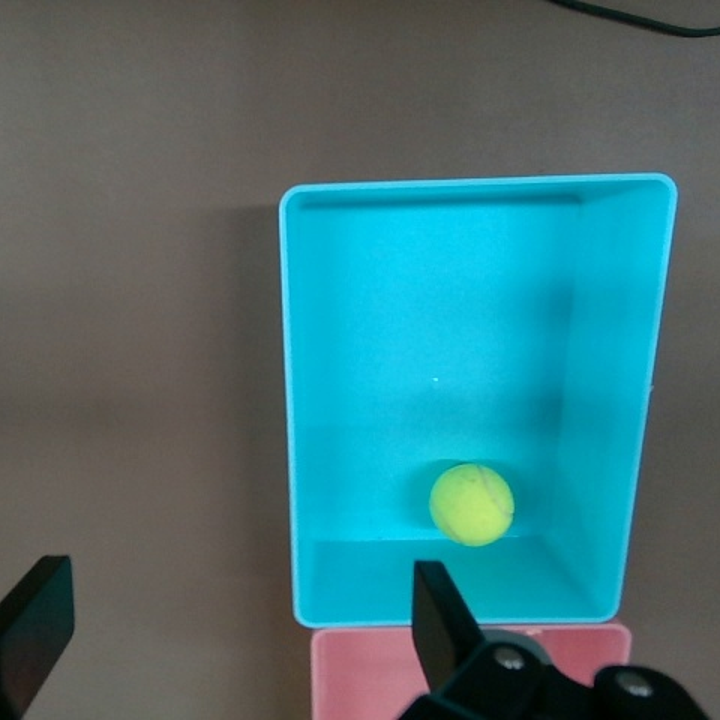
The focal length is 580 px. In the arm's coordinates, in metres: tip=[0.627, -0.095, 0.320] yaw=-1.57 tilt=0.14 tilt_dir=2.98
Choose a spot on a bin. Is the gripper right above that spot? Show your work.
Bin: pixel (290, 390)
Spot straight below the gripper: (277, 335)
Error right in the picture ≈ 0.011 m
Error up in the picture ≈ -0.016 m
Picture right, in the arm's axes = (cos(yaw), sin(yaw)) = (cos(-1.57), sin(-1.57)) = (0.001, -1.000)
Picture up, in the arm's axes = (-sin(yaw), cos(yaw)) = (1.000, 0.001)
Move = error right · picture right + error up · picture up = 0.011 · (0.001, -1.000) + (-0.016) · (1.000, 0.001) = (-0.016, -0.011) m
Target = tip + move = (0.627, -0.095) + (-0.016, -0.011) = (0.611, -0.106) m
Distance to move = √((-0.016)² + (-0.011)²) = 0.019 m
Lined up (within 0.02 m)? 0.019 < 0.02, so yes
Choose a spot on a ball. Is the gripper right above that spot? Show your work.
Ball: pixel (470, 503)
Spot straight below the gripper: (277, 335)
Error right in the picture ≈ 0.151 m
Error up in the picture ≈ -0.124 m
Picture right, in the arm's axes = (cos(yaw), sin(yaw)) = (cos(-1.57), sin(-1.57)) = (0.001, -1.000)
Picture up, in the arm's axes = (-sin(yaw), cos(yaw)) = (1.000, 0.001)
Move = error right · picture right + error up · picture up = 0.151 · (0.001, -1.000) + (-0.124) · (1.000, 0.001) = (-0.124, -0.151) m
Target = tip + move = (0.627, -0.095) + (-0.124, -0.151) = (0.503, -0.246) m
Distance to move = √((-0.124)² + (-0.151)²) = 0.195 m
Lined up (within 0.02 m)? 0.195 ≥ 0.02, so no
